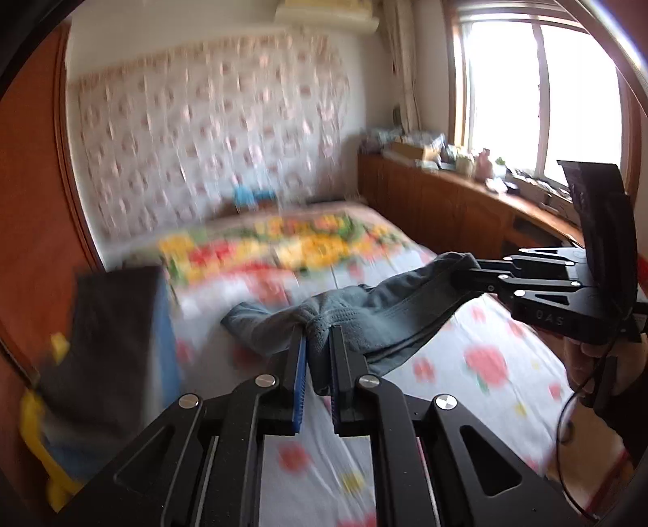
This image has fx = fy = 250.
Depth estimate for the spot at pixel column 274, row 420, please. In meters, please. The depth is 0.064 meters.
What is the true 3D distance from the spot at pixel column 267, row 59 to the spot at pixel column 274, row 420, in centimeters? About 210.1 centimeters.
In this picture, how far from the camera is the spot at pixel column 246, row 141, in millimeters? The spot at pixel column 246, row 141 sits about 1649 millimeters away.
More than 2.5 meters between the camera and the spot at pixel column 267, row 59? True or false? false
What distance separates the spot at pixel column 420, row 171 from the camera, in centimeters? 149.4 centimeters from the camera.
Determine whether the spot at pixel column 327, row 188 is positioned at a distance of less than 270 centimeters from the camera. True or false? true
